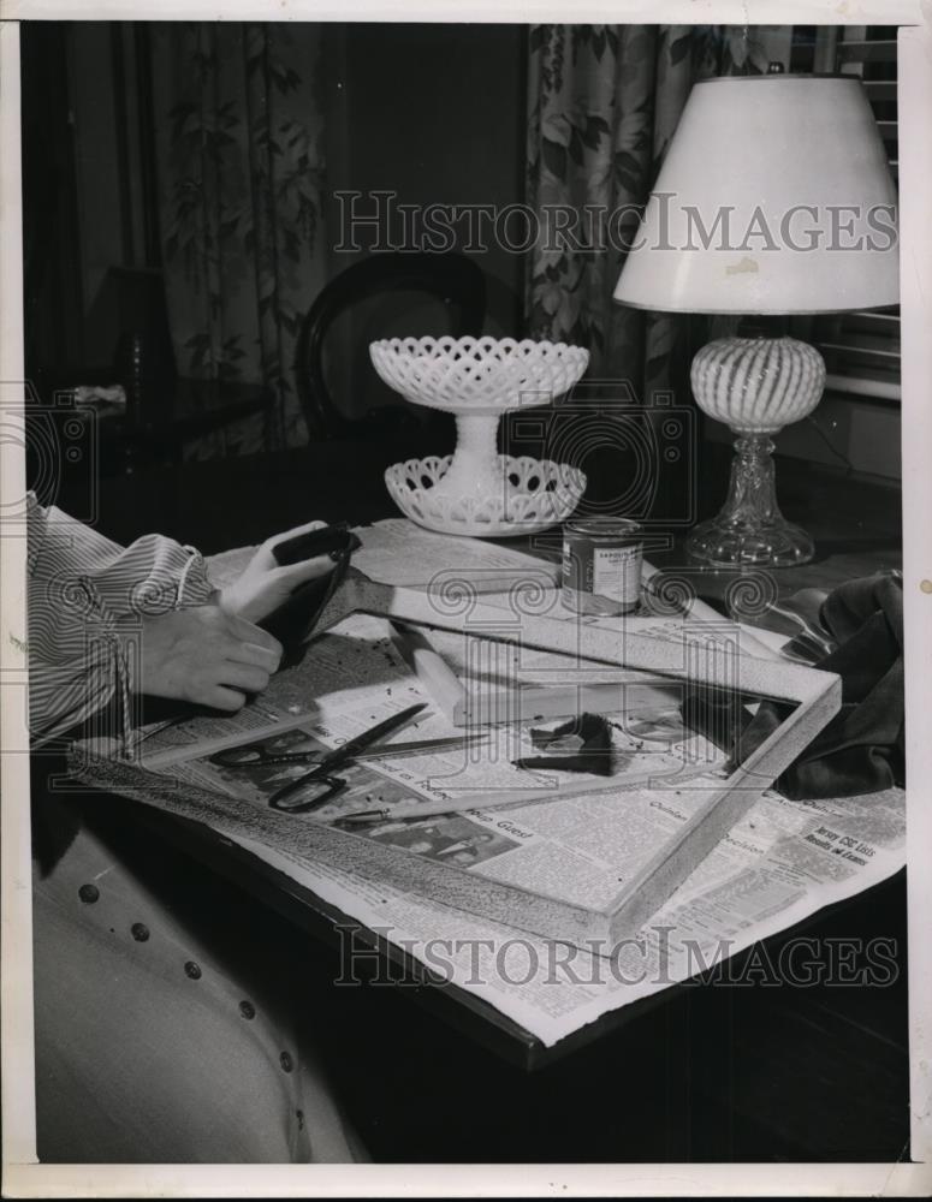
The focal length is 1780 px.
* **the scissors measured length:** 0.20 meters
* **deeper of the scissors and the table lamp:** the table lamp
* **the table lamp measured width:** 0.29 meters
